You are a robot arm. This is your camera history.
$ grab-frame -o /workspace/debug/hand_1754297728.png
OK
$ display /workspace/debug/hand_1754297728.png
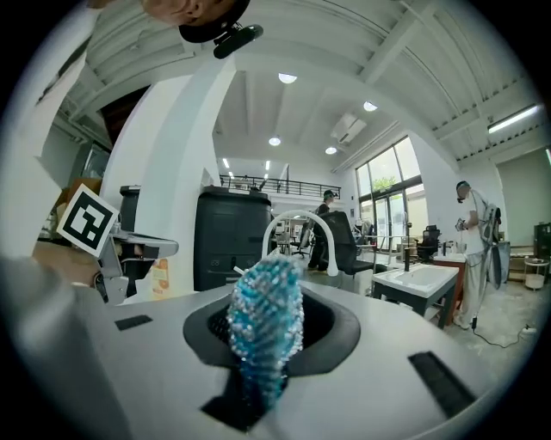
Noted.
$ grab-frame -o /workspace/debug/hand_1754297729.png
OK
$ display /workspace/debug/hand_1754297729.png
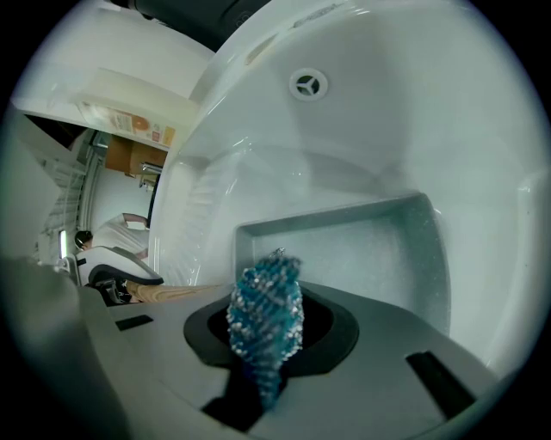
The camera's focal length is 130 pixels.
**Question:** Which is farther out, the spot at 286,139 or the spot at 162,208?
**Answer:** The spot at 162,208

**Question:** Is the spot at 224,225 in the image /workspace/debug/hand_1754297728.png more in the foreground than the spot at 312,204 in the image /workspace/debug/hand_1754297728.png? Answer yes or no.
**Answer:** Yes

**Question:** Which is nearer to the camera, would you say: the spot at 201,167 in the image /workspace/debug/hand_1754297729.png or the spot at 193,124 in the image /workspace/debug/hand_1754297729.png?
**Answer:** The spot at 193,124 in the image /workspace/debug/hand_1754297729.png

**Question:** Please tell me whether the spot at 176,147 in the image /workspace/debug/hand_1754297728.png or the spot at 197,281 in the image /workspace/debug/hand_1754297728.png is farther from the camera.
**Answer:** The spot at 197,281 in the image /workspace/debug/hand_1754297728.png

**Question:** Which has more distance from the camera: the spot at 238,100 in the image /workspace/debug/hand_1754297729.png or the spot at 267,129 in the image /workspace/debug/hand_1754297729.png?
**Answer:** The spot at 267,129 in the image /workspace/debug/hand_1754297729.png

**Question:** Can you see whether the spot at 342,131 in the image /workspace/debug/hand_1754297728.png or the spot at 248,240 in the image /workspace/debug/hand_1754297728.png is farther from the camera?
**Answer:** The spot at 342,131 in the image /workspace/debug/hand_1754297728.png

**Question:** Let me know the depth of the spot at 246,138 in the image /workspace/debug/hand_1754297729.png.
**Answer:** 14.3 cm

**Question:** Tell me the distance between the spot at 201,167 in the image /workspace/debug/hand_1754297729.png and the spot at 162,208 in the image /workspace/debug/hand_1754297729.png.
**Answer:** 13.1 cm

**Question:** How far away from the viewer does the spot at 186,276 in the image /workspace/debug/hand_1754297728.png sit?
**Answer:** 55.5 cm

